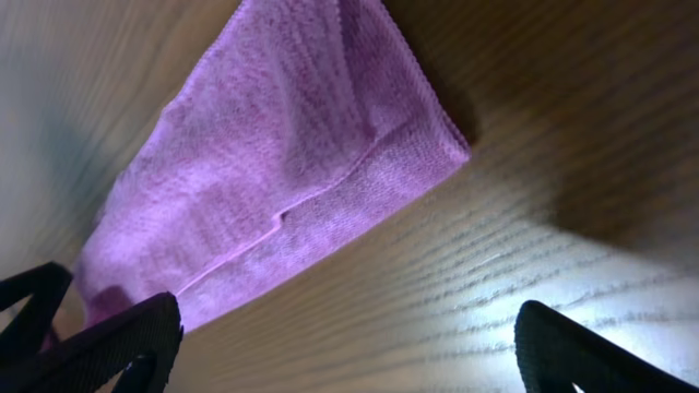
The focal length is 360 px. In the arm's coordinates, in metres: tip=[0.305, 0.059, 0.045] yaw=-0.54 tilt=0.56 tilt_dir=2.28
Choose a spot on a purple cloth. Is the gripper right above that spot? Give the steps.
Purple cloth: at (307, 137)
Going straight down, the gripper lands at: (420, 249)
Gap right in the picture ≈ -0.043 m
Gap up in the picture ≈ 0.044 m
Picture right, in the arm's axes = (cos(yaw), sin(yaw)) = (cos(-0.54), sin(-0.54)) = (0.858, -0.514)
Picture up, in the arm's axes = (-sin(yaw), cos(yaw)) = (0.514, 0.858)
Move = gap right * picture right + gap up * picture up = -0.043 * (0.858, -0.514) + 0.044 * (0.514, 0.858) = (-0.014, 0.060) m
New position = tip + move = (0.305, 0.059) + (-0.014, 0.060) = (0.291, 0.119) m
Distance to move = sqrt((-0.014)^2 + 0.060^2) = 0.062 m
Lined up (within 0.02 m)? 0.062 >= 0.02, so no
